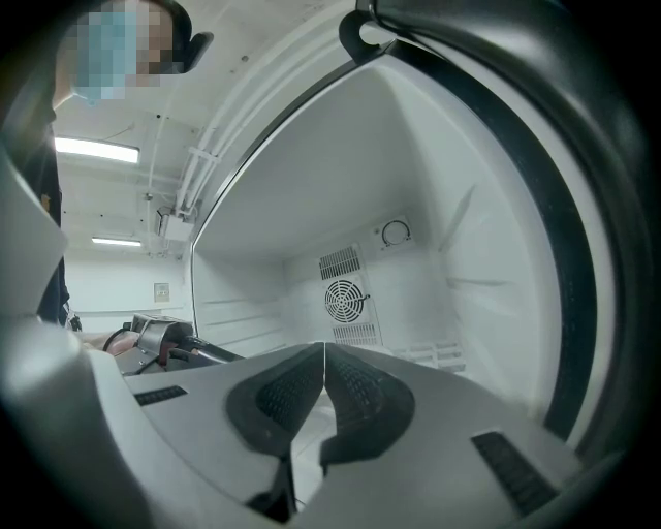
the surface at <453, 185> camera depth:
6.5 cm
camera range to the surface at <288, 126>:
9.8 cm
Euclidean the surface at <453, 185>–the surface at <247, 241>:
29.2 cm
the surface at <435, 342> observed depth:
19.6 cm
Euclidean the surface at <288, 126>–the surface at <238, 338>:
33.8 cm
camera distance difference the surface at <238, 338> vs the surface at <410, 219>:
3.7 cm
